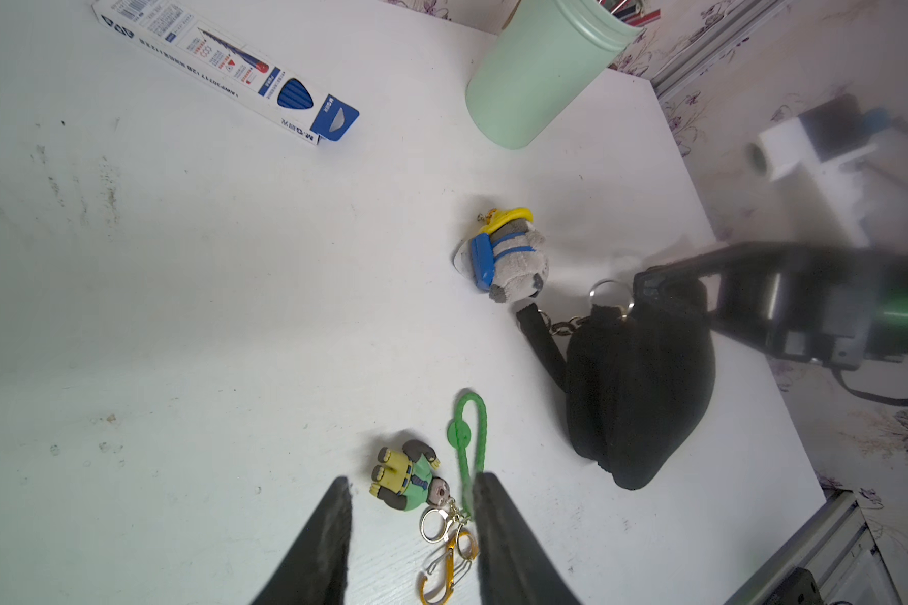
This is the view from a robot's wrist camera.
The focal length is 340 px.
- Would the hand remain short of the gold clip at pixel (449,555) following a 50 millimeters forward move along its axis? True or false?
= true
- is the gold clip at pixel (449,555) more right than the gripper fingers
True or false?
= true
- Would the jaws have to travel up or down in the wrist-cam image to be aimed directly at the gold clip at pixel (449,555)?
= down
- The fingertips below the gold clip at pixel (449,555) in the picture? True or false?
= false
